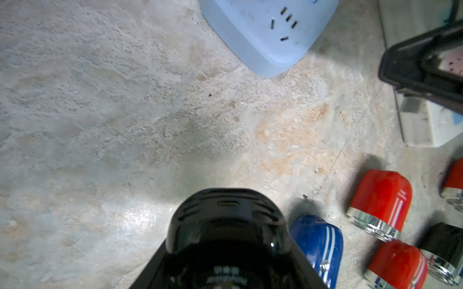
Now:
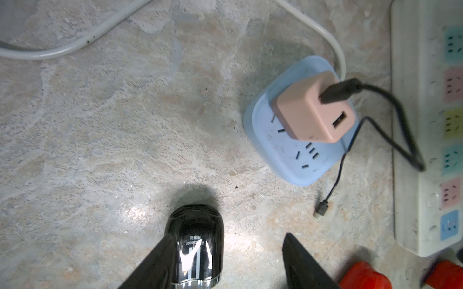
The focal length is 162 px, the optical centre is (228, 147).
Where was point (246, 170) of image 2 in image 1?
[218, 73]
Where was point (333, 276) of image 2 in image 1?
[344, 192]
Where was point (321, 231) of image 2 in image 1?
[321, 140]
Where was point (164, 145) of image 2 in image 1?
[106, 47]
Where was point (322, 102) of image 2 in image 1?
out of view
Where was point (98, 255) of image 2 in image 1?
[47, 200]
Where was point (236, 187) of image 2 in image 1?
[209, 95]
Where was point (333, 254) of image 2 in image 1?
[340, 166]
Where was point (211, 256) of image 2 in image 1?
moved
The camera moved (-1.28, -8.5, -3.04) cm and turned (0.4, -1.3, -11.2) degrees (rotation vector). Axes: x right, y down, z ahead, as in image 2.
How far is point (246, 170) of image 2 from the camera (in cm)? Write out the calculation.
Match in image 1: (218, 73)
Lens distortion: small
Corrected for the turn = (218, 73) rotated by (-0.4, 1.3, 11.2) degrees = (236, 74)
Disparity in y = 74 - 170 = -96 px
Pixels from centre = 74 - 147 = -73 px
Depth = (focal length * move down - pixels from centre * move ahead) / disparity = (162 * (-8.5) - (-73) * (-3.04)) / (-96) = (-1377 - 221.92) / (-96) = -1598.92 / (-96) = 16.7 cm
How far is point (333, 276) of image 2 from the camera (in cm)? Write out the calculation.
Match in image 1: (344, 192)
Lens distortion: small, but non-square pixels can throw off triangulation
Estimated depth ~ 21.7 cm
